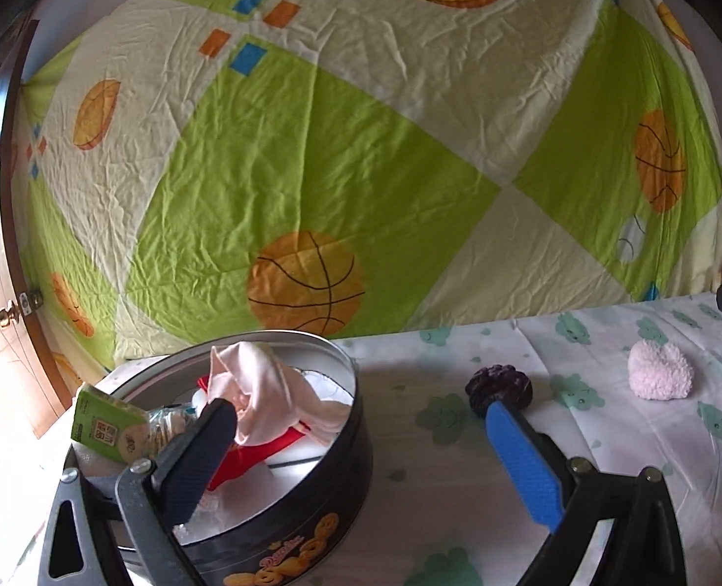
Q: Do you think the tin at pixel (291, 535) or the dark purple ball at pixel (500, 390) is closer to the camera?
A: The tin.
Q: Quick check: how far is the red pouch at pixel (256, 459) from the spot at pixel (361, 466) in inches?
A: About 2.7in.
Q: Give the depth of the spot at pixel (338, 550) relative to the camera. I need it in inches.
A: About 5.1in.
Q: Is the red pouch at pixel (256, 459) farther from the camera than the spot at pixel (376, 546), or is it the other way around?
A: The red pouch at pixel (256, 459).
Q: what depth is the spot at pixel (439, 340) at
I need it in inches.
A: About 13.9in.
